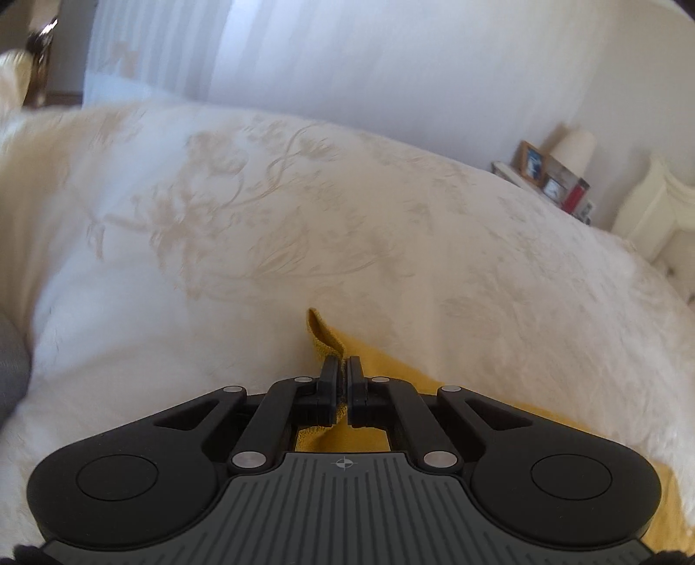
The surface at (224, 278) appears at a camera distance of 19.5 centimetres.
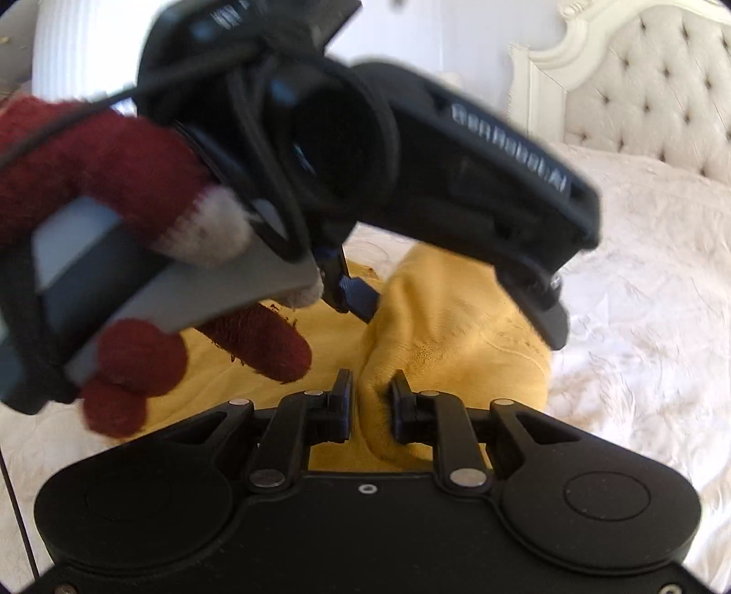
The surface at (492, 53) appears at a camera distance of 118.5 centimetres.
